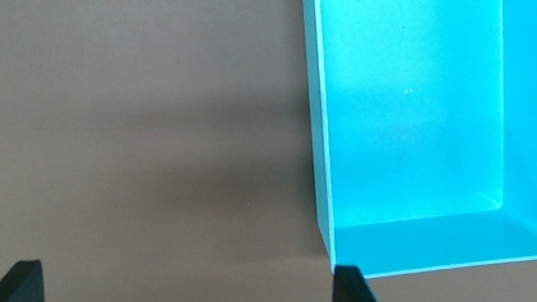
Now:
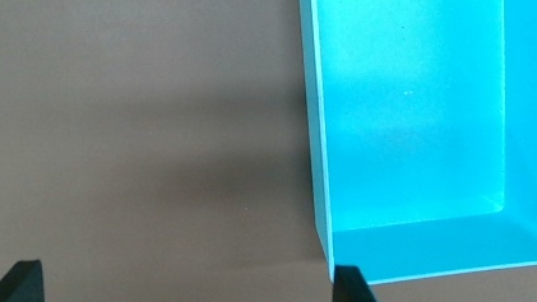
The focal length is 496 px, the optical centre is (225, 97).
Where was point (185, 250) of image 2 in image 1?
[189, 245]
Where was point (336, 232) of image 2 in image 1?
[337, 228]
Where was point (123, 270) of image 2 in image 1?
[127, 265]
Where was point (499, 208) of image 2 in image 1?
[498, 205]
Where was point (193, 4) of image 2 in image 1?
[199, 3]
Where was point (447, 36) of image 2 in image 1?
[447, 36]
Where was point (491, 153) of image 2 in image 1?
[490, 151]
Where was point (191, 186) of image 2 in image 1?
[196, 182]
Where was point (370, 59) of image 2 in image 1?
[372, 58]
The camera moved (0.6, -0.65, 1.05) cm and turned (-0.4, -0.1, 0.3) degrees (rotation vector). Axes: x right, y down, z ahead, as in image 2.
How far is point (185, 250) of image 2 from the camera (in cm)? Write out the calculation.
Match in image 1: (189, 245)
Lens distortion: small
Without the rotation = (189, 245) rotated by (0.4, 0.1, -0.3) degrees = (191, 241)
Shift in y = 241 - 250 = -9 px, too small to triangulate
Depth: about 55.6 cm
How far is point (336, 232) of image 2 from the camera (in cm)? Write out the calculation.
Match in image 1: (337, 228)
Lens distortion: small
Without the rotation = (337, 228) rotated by (0.4, 0.1, -0.3) degrees = (338, 224)
Shift in y = 224 - 232 = -8 px, too small to triangulate
Depth: about 55.9 cm
